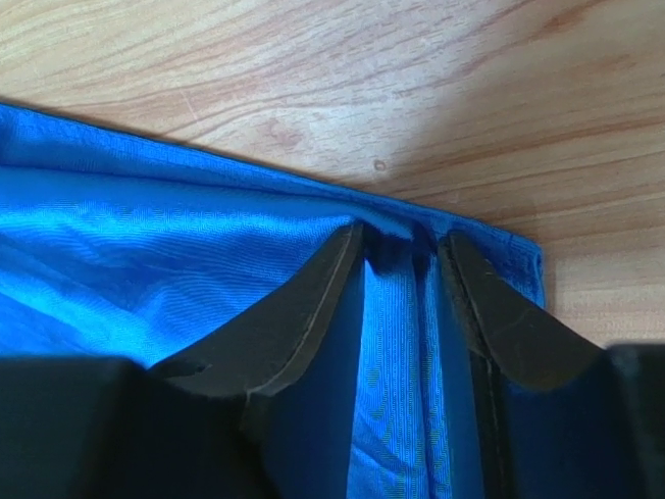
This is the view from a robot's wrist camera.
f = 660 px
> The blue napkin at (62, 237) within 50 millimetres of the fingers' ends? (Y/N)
N
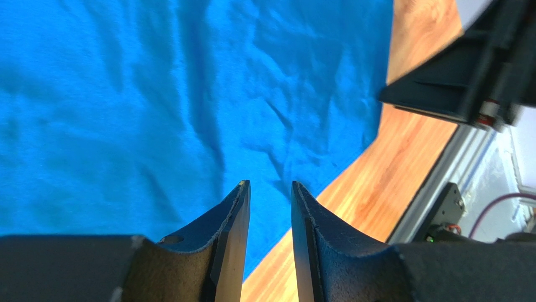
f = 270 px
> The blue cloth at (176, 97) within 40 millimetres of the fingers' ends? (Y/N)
N
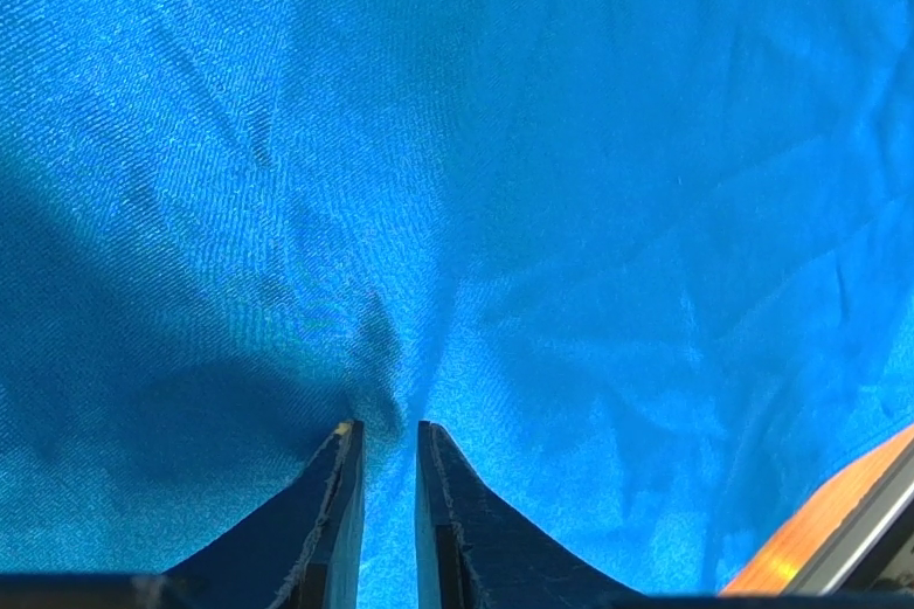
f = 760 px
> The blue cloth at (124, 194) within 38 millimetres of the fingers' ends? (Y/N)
N
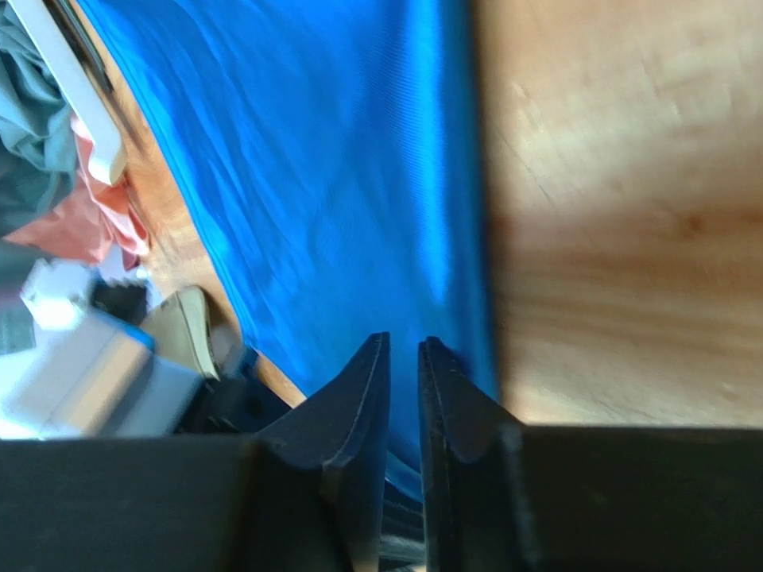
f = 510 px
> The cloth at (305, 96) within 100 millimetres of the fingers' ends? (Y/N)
Y
